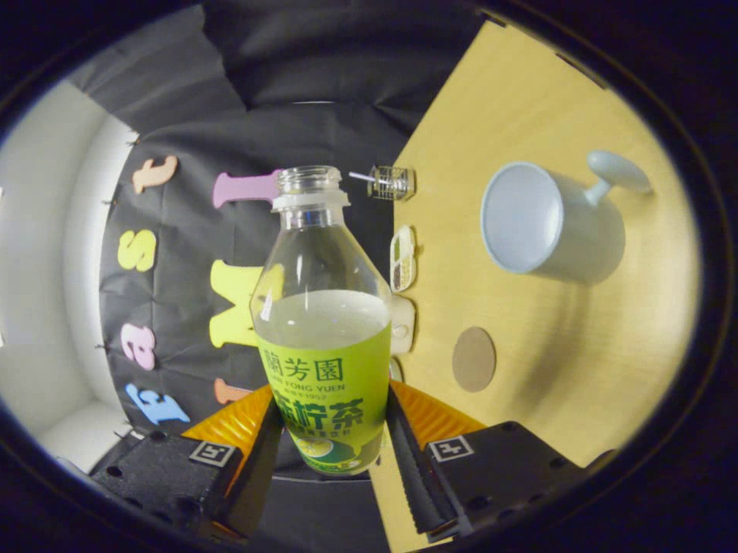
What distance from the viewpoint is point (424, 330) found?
47.3 centimetres

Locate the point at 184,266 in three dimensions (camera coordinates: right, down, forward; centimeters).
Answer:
(-68.5, -4.7, 74.2)

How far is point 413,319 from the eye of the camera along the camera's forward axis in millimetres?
481

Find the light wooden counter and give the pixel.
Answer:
(565, 338)

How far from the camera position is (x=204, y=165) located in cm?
73.2

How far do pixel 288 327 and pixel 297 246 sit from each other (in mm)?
36

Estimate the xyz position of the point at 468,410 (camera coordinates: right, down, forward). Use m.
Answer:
(0.135, 0.192, 0.252)

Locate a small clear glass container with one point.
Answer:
(390, 183)

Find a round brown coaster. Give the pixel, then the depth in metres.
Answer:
(473, 359), 0.284 metres

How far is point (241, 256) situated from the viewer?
0.77 m

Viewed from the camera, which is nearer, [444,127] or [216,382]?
[444,127]

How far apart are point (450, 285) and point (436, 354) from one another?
143 mm

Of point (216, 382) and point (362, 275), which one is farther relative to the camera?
point (216, 382)

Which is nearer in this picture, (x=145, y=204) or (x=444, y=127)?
(x=444, y=127)

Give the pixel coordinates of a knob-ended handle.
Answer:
[619, 171]

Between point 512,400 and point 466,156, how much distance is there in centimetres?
36.7

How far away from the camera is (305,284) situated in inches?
3.47

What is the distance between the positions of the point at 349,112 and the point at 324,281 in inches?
40.55

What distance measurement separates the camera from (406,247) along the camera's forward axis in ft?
1.80

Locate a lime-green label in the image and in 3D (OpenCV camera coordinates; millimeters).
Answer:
(326,395), at (-16, 55, 88)

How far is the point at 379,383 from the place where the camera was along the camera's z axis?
0.331 feet

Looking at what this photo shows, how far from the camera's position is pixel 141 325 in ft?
2.32
